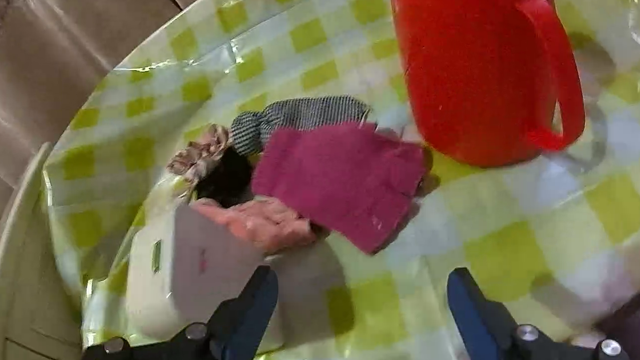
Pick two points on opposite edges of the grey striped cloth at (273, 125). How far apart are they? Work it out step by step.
Physical span: about 15.2 cm
Edges: (228, 140), (358, 99)
Span in the image = sqrt((358 - 228)^2 + (140 - 99)^2) = 136 px
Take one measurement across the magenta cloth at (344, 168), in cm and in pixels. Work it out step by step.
Physical span: about 10.0 cm
Edges: (315, 224), (370, 122)
Span in the image = sqrt((370 - 315)^2 + (224 - 122)^2) = 116 px
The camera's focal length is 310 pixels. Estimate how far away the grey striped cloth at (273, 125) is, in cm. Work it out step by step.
Depth = focal length * physical span / span in the image = 310 * 15.2 / 136 = 34.6 cm
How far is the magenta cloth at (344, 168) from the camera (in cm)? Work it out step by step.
Depth = focal length * physical span / span in the image = 310 * 10.0 / 116 = 26.7 cm
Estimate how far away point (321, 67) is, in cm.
42.6
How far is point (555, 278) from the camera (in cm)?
18.1
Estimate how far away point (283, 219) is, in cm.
25.0
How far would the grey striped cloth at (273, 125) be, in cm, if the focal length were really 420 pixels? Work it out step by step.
Depth = focal length * physical span / span in the image = 420 * 15.2 / 136 = 46.9 cm
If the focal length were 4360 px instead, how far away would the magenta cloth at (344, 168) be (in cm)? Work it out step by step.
Depth = focal length * physical span / span in the image = 4360 * 10.0 / 116 = 375.9 cm
